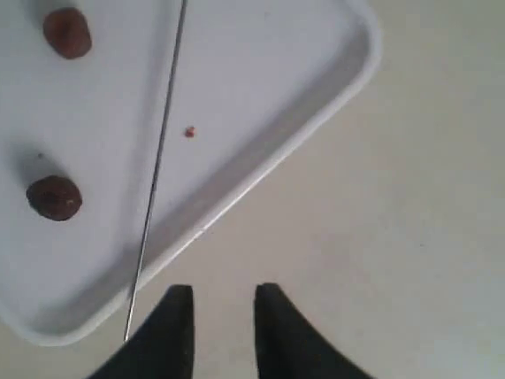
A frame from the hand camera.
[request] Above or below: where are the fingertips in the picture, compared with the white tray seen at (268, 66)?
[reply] below
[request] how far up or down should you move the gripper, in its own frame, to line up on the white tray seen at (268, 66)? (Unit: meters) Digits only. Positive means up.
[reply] 0.06
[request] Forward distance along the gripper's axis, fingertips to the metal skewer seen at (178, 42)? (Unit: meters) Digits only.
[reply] 0.15
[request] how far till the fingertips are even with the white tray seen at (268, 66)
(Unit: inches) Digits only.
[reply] 6
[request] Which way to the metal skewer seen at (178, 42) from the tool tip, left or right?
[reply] left
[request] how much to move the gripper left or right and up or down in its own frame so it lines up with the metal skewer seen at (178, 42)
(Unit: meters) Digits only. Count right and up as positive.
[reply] -0.02, 0.07
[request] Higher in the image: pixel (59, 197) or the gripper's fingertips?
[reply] pixel (59, 197)
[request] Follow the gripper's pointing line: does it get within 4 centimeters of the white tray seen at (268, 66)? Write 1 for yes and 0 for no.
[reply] 0
